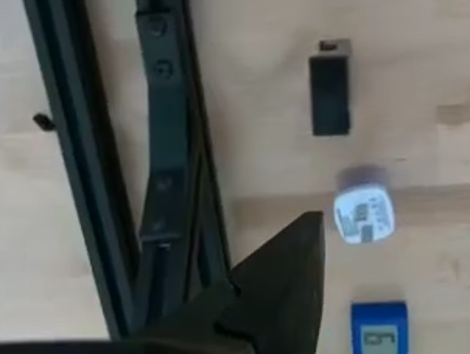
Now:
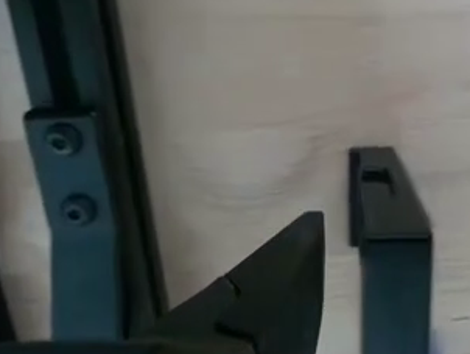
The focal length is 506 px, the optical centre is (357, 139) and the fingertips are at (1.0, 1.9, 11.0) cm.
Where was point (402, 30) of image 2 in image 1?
out of view
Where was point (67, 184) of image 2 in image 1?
[158, 53]
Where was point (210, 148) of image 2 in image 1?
[236, 44]
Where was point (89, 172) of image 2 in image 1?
[170, 47]
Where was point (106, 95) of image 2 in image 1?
[178, 3]
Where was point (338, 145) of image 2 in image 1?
[312, 40]
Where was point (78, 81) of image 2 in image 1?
out of view
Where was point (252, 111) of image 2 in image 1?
[261, 19]
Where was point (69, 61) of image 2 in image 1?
out of view
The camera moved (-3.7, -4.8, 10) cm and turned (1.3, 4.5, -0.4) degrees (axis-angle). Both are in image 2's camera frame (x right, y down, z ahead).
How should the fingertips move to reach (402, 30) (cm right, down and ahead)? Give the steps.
In image 1: out of view, so can't triangulate
Depth ≈ 15.1 cm
Right of the camera = (x - centre x) · depth / focal length = (402 - 357) · 15.1 / 506 = 1.3 cm
Down from the camera = (y - centre y) · depth / focal length = (30 - 139) · 15.1 / 506 = -3.3 cm
Offset = (right, down, depth) - fingertips = (1.3, -3.3, 15.1) - (1.0, 1.9, 11.0) = (0.3, -5.2, 4.1) cm
Is that point where the fingertips would close? no
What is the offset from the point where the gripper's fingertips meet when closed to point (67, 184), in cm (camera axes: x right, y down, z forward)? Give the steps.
In image 1: (158, 53)
Lens distortion: small
With the camera's turn undone = (158, 53) rotated by (-1.3, -4.5, 0.4) degrees = (112, 60)
Parallax in y = 60 - 184 = -124 px
Pixels from centre = 60 - 139 = -79 px
Depth = (focal length · move down - pixels from centre · move ahead) / parallax = (506 · (-4.8) - (-79) · 10) / (-124) = (-2428.8 - (-790)) / (-124) = -1638.8 / (-124) = 13.2 cm
Right of the camera = (x - centre x) · depth / focal length = (67 - 357) · 13.2 / 506 = -7.6 cm
Down from the camera = (y - centre y) · depth / focal length = (184 - 139) · 13.2 / 506 = 1.2 cm
Offset = (right, down, depth) - fingertips = (-7.6, 1.2, 13.2) - (1.0, 1.9, 11.0) = (-8.6, -0.7, 2.2) cm
Is that point where the fingertips would close? no
